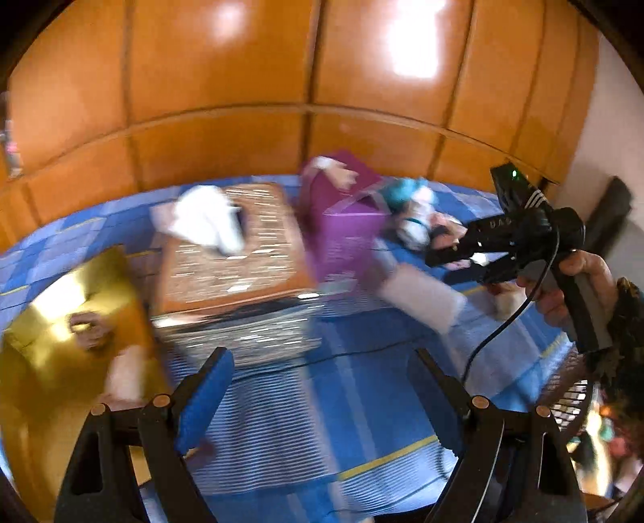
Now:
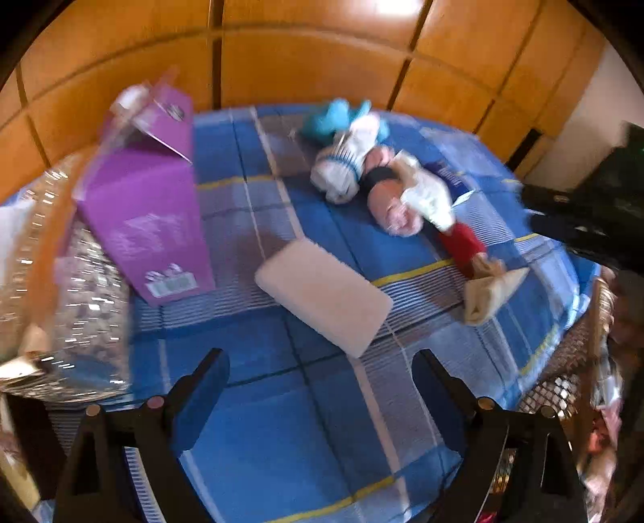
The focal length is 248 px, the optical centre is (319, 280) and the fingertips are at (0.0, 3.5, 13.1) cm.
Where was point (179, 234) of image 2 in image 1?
[361, 251]
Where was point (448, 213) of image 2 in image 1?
[482, 254]
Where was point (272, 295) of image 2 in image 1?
[390, 301]
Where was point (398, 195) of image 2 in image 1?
[452, 243]
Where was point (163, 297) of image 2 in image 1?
[326, 295]
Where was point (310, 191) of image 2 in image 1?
[397, 242]
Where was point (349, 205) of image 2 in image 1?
[423, 251]
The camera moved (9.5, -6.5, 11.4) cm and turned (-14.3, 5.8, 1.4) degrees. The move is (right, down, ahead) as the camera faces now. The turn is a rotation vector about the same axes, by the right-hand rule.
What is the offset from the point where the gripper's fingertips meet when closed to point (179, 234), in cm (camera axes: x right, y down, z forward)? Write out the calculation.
In image 1: (361, 251)
Lens distortion: too large to triangulate
Depth by eye ≈ 11.9 cm
Right of the camera ≈ -7.7 cm
Down from the camera ≈ -2.6 cm
Offset = (right, down, depth) - fingertips = (-7.7, -2.6, 11.9) - (0.0, 3.5, 13.1) = (-7.7, -6.1, -1.2) cm
Is that point where the fingertips would close? no
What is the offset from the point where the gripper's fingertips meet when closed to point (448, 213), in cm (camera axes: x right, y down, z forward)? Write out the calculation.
In image 1: (482, 254)
Lens distortion: noticeable, but triangulation still works here
Corrected for the turn = (482, 254) rotated by (14.3, -5.8, -1.4) degrees = (455, 188)
Disparity in y = 188 - 213 = -25 px
Pixels from centre = 188 - 280 = -92 px
Depth = (focal length × move down - pixels from centre × move ahead) / disparity = (248 × (-6.5) - (-92) × 11.4) / (-25) = (-1612 - (-1048.8)) / (-25) = -563.2 / (-25) = 22.5 cm
Right of the camera ≈ 13.4 cm
Down from the camera ≈ -6.9 cm
Offset = (right, down, depth) - fingertips = (13.4, -6.9, 22.5) - (0.0, 3.5, 13.1) = (13.4, -10.4, 9.4) cm
Is that point where the fingertips would close? no
